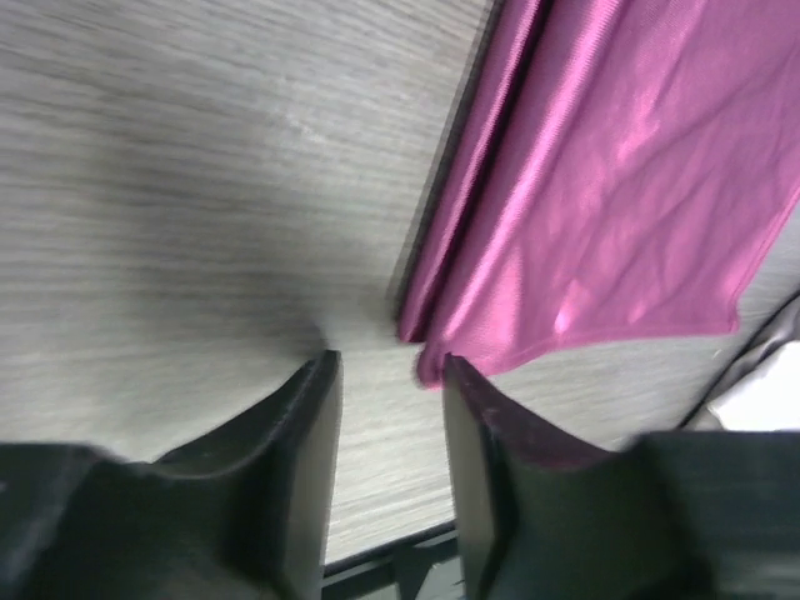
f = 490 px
Q1. how far is the white cloth seen at (763, 403) in front of gripper along the direction its pointing
Use cm.
A1. 10.6 cm

Q2. In the left-right direction, how far is the white cloth seen at (763, 403) from the fingers in cm?
A2. Right by 29.9 cm

